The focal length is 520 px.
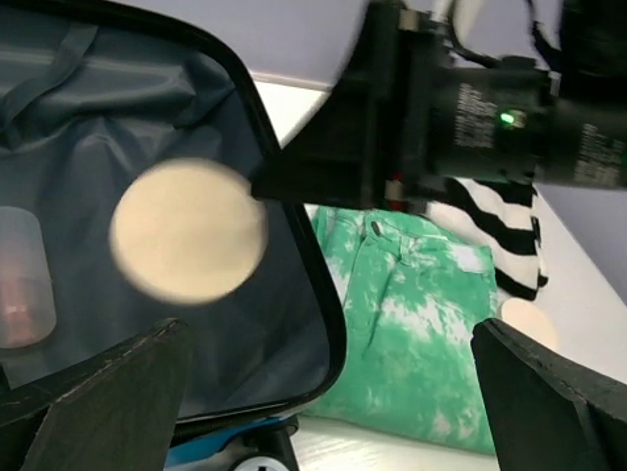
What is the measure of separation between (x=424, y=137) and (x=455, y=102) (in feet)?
0.07

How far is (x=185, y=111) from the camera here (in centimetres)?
57.0

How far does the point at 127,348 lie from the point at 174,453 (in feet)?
0.84

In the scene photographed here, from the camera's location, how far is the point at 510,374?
0.374 ft

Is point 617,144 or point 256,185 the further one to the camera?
point 256,185

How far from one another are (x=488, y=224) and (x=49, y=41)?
0.55 metres

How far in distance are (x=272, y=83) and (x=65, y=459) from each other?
73.4 centimetres

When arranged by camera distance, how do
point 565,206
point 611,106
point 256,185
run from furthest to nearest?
point 565,206 > point 256,185 > point 611,106

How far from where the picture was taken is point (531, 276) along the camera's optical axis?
0.67 meters

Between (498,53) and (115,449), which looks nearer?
(115,449)

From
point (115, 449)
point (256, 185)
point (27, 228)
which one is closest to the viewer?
point (115, 449)

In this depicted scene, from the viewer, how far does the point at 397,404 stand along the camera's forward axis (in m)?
0.44

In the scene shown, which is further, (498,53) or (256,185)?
(498,53)

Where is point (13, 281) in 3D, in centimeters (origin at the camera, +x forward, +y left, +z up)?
(38.1, 21.4, -3.3)

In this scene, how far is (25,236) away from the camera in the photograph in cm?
40.5

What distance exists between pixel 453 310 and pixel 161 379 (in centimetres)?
45.3

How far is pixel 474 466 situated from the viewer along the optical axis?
0.47 m

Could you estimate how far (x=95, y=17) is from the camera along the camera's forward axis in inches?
19.84

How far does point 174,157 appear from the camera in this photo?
1.821 ft

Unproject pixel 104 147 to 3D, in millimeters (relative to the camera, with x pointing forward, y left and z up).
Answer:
(511, 198, 84)

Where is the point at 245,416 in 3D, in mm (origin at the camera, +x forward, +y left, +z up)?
(306, 40, -108)

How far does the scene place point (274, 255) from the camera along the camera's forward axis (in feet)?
1.43

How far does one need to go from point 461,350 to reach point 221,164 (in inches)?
12.04
